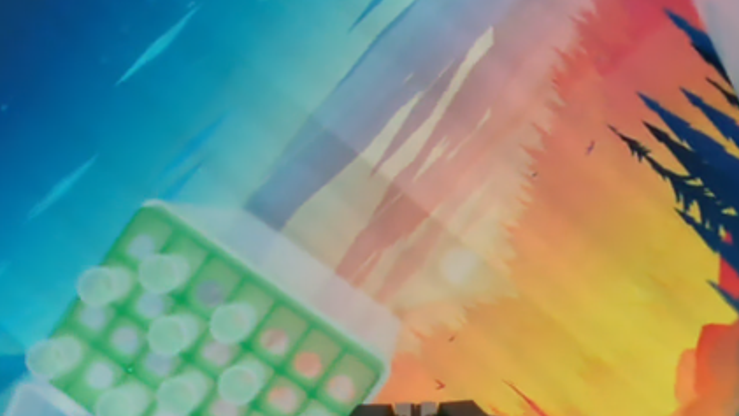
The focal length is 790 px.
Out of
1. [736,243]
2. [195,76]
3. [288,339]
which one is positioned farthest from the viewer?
[195,76]

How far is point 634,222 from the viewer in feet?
1.457

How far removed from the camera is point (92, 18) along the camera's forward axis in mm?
478

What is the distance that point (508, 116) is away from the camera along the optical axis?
45.1 centimetres

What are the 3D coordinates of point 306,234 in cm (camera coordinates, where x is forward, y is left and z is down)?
(46.5, 3.7, 1.5)

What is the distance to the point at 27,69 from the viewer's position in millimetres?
483

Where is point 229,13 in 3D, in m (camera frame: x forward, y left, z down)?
(0.469, 0.081, -0.113)

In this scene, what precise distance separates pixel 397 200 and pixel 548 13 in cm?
13.8

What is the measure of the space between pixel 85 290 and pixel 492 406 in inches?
9.29

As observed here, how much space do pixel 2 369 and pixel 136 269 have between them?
0.202 m

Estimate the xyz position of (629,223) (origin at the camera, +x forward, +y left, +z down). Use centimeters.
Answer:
(44.4, -14.8, 0.9)

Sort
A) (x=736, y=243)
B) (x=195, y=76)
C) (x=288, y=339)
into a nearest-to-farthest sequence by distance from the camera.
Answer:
(x=288, y=339), (x=736, y=243), (x=195, y=76)

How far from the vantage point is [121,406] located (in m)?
0.338

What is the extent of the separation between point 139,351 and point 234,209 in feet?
0.482

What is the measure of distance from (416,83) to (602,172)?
0.119m

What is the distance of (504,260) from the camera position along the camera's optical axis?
0.452 m

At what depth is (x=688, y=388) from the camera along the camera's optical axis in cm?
44.2

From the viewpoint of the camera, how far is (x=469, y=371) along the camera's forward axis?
45.5 cm

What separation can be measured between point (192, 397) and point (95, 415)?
1.71 inches

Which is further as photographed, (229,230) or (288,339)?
(229,230)

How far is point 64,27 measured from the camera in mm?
480

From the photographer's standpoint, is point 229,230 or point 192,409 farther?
point 229,230

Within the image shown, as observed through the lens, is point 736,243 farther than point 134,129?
No
